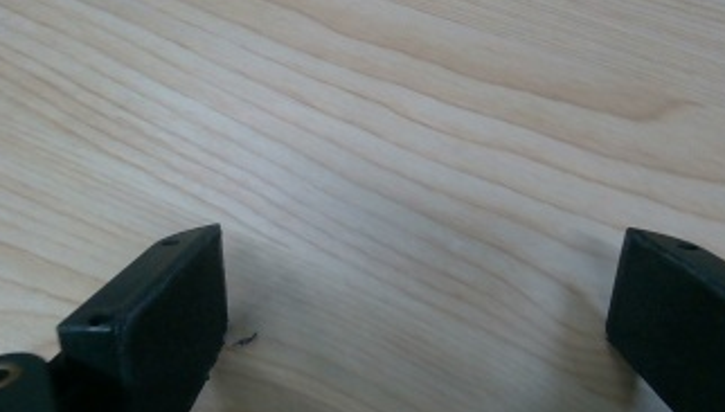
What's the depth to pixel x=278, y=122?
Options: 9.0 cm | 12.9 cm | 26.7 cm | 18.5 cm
12.9 cm

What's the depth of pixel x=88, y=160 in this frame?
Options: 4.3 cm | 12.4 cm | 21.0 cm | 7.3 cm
12.4 cm

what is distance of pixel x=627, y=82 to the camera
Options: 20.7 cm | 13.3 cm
13.3 cm

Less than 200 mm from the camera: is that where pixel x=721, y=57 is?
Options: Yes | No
Yes

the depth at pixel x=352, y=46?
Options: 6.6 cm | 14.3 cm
14.3 cm

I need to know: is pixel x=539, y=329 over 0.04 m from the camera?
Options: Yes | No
Yes

